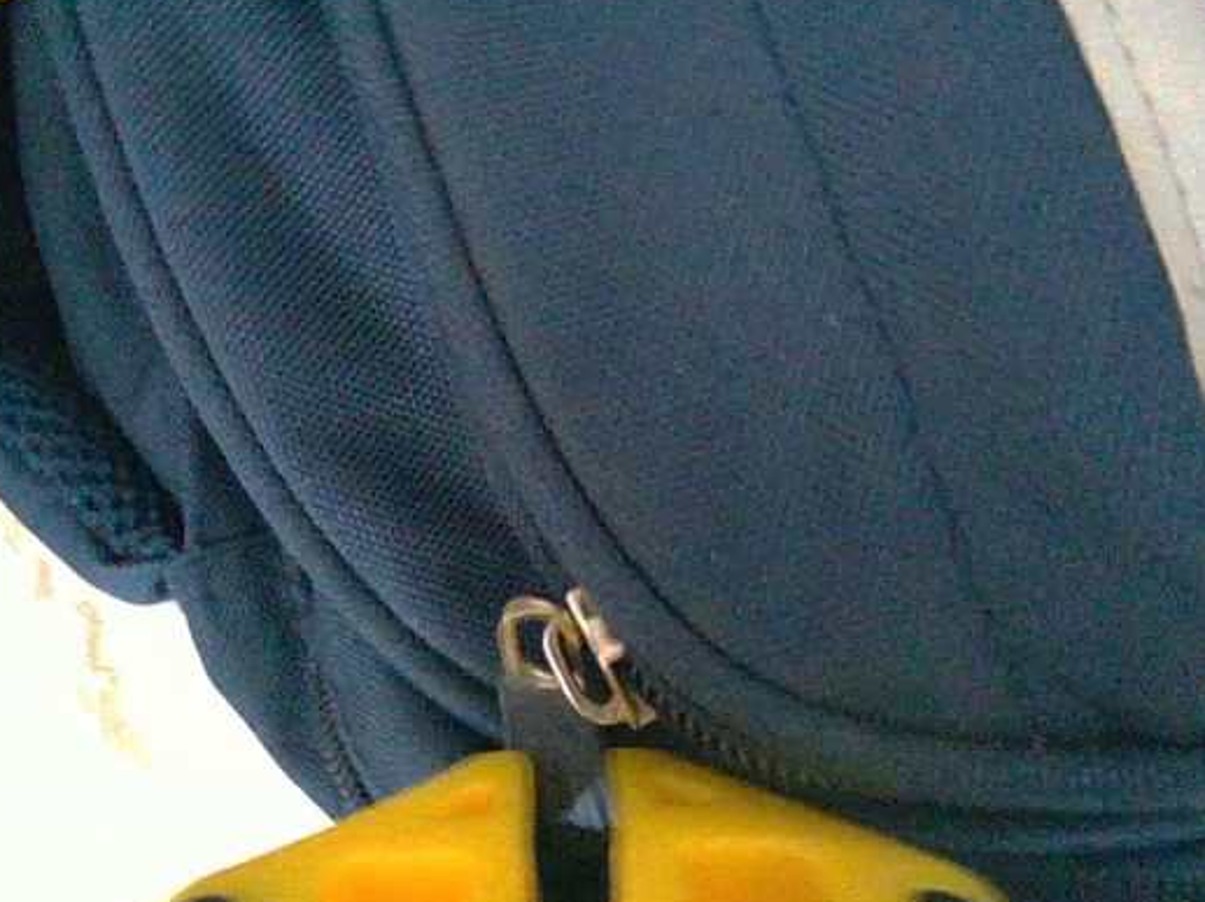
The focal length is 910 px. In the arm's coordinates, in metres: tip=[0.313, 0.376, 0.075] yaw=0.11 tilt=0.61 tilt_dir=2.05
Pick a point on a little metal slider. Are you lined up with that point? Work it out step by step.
Little metal slider: pixel (574, 663)
Going straight down, the gripper lands at: (575, 797)
Error right in the image ≈ 0.002 m
Error up in the image ≈ 0.014 m
Image right, in the arm's axes = (cos(yaw), sin(yaw)) = (cos(0.11), sin(0.11)) = (0.994, 0.110)
Image up, in the arm's axes = (-sin(yaw), cos(yaw)) = (-0.110, 0.994)
Move = error right × image right + error up × image up = 0.002 × (0.994, 0.110) + 0.014 × (-0.110, 0.994) = (0.000, 0.014) m
Goal = tip + move = (0.313, 0.376) + (0.000, 0.014) = (0.313, 0.390) m
Length of the move = √(0.000² + 0.014²) = 0.014 m
Lined up (within 0.02 m)? 0.014 < 0.02, so yes
